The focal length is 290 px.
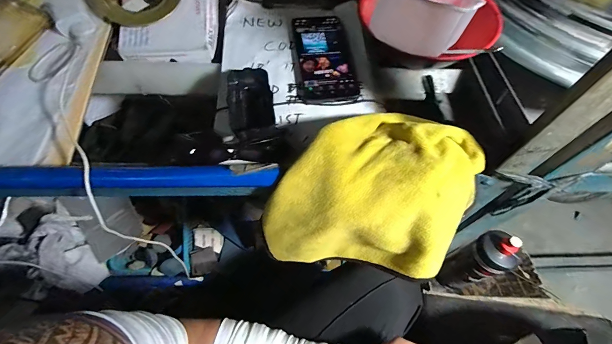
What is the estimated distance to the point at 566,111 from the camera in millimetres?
250

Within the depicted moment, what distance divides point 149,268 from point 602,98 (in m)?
0.928

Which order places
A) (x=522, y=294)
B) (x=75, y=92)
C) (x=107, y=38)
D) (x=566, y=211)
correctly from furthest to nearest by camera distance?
(x=566, y=211) → (x=522, y=294) → (x=107, y=38) → (x=75, y=92)

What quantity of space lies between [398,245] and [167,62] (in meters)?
0.403

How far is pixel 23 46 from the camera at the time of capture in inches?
15.50

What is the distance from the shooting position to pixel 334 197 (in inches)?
11.97

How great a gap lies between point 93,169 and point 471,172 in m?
0.409

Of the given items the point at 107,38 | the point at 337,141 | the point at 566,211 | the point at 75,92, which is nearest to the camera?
the point at 337,141

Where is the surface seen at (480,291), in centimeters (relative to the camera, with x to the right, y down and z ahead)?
(45.2, 30.9, 75.9)

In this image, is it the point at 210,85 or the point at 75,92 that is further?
the point at 210,85

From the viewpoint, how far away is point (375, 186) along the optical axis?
0.302 metres

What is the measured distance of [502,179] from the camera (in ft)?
1.150

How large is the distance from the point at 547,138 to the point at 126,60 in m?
0.520

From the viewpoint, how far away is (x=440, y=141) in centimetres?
32.5

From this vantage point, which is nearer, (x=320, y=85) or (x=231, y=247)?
(x=320, y=85)

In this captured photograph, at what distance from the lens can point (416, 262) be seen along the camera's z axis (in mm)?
328

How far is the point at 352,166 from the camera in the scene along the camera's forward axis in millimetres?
301

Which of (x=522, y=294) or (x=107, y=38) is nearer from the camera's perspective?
(x=107, y=38)

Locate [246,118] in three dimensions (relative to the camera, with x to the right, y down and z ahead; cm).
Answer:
(-7.4, -6.6, 36.4)

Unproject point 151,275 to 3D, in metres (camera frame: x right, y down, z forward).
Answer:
(-0.413, 0.278, 0.786)

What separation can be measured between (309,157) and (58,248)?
772 millimetres

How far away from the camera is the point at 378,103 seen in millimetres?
406
